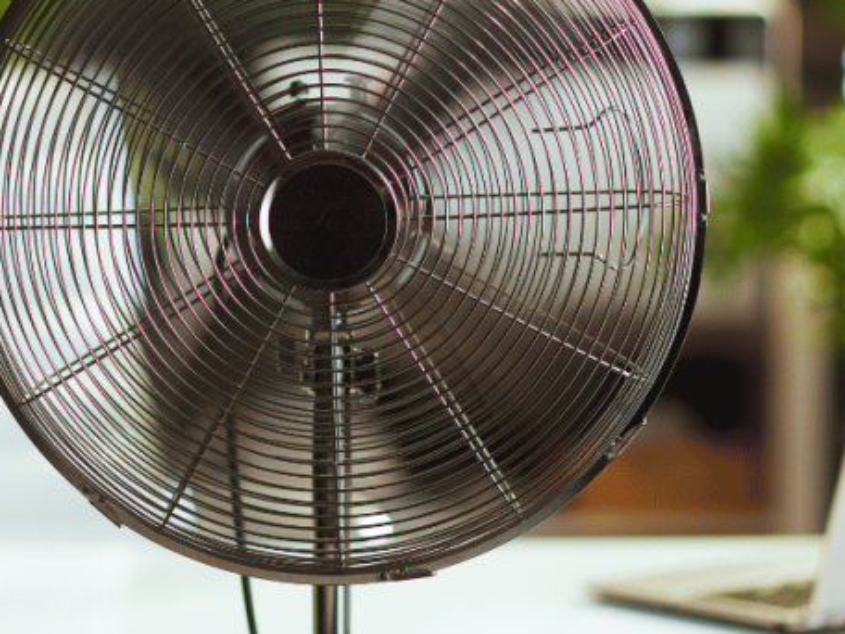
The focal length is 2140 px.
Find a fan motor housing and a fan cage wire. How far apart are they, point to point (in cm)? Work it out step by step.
Fan motor housing: at (328, 221), depth ≈ 116.3 cm
Fan cage wire: at (288, 86), depth ≈ 118.3 cm
Difference in the image plane ≈ 7.7 cm
Depth difference = 118.3 - 116.3 = 2.0 cm
Total distance = sqrt(difference in the image plane^2 + depth difference^2) = sqrt(7.7^2 + 2.0^2) = 8.0 cm
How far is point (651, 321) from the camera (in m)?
1.153
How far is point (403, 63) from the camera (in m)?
1.177
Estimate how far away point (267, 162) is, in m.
1.177
